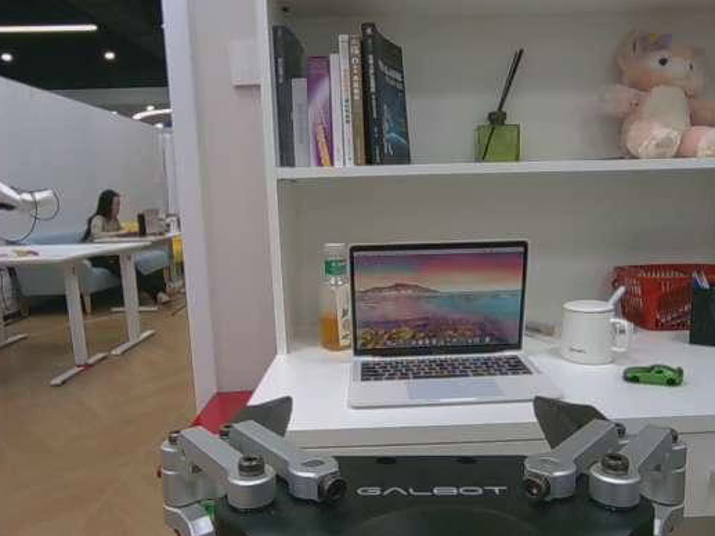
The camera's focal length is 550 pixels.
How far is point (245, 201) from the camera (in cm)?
122.2
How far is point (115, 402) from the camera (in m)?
2.88
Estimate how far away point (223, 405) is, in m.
1.20
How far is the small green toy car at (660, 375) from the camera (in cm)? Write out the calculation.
Physical size ≈ 8.5 cm
Opposite edges: (623, 375), (683, 375)
Apparent size = 683 − 623 = 60 px
Distance from the camera = focal length × physical size ÷ apparent size = 550 × 8.5 ÷ 60 = 77.9 cm
